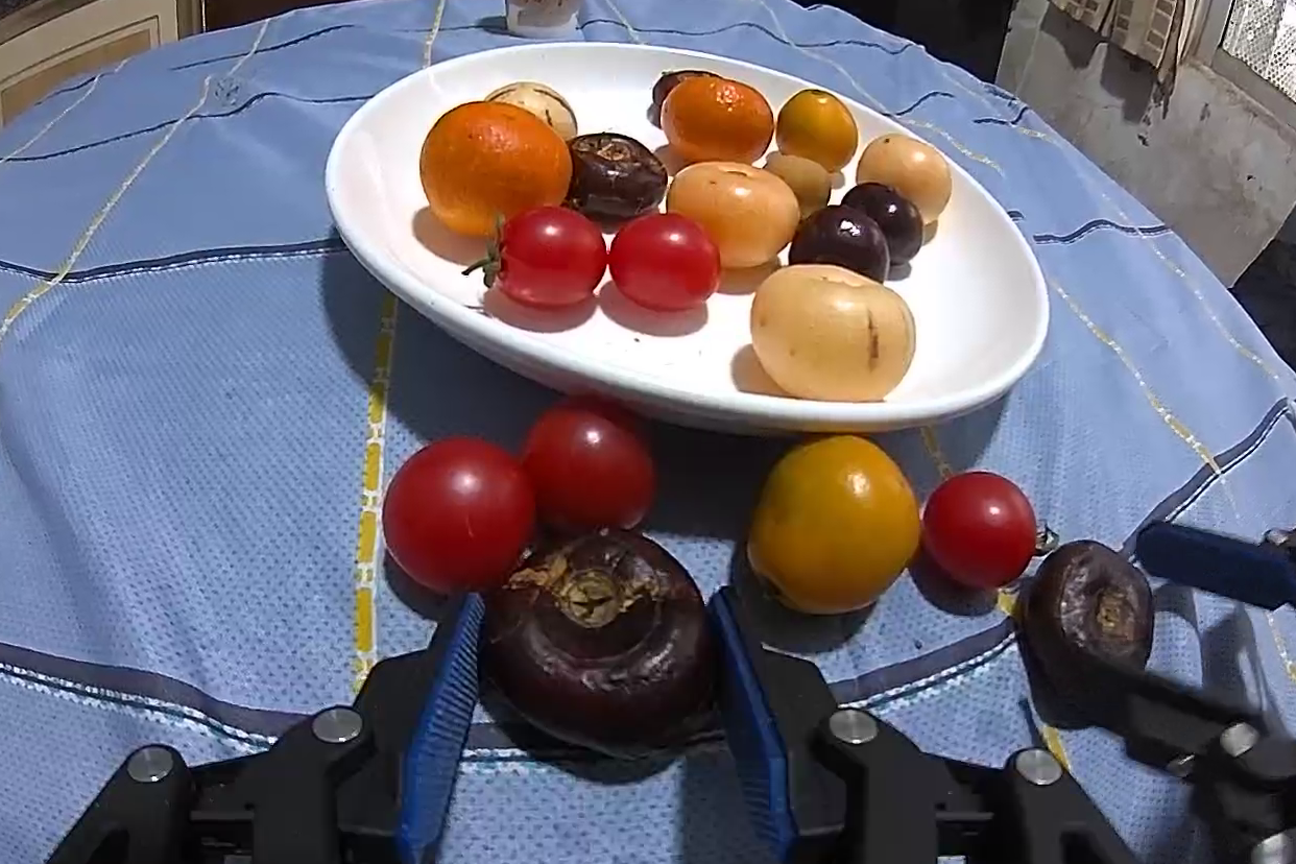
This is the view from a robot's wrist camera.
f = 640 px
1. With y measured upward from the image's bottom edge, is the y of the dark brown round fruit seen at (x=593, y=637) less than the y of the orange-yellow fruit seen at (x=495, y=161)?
yes
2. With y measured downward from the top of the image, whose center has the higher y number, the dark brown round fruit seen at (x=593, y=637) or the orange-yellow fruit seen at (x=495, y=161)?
the dark brown round fruit
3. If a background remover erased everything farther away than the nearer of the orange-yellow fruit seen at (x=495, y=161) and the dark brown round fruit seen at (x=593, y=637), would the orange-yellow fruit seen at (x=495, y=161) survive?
no
